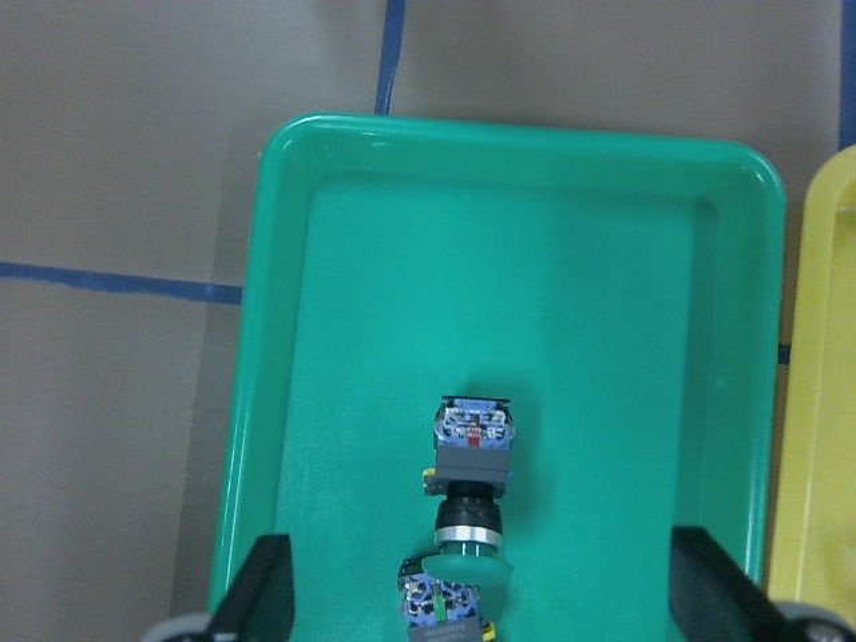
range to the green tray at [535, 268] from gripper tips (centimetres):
18.5
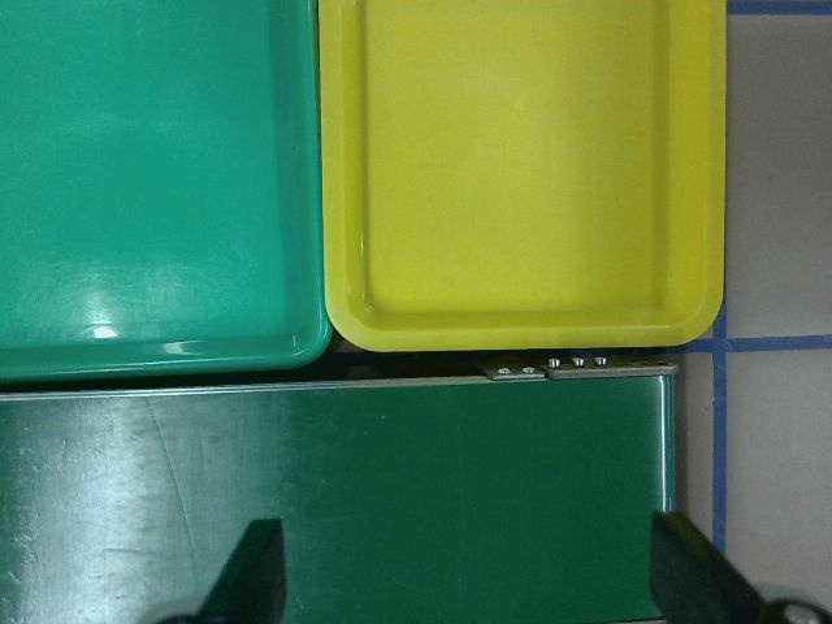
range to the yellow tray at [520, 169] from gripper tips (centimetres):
30.9
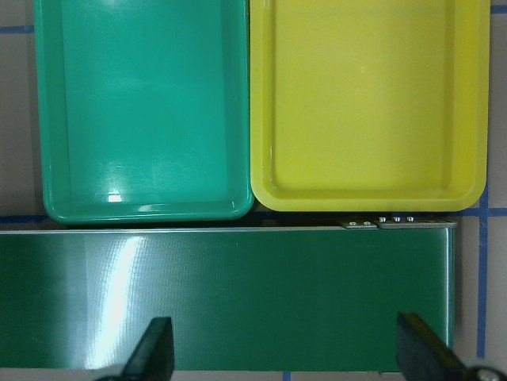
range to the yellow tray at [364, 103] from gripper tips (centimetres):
34.4
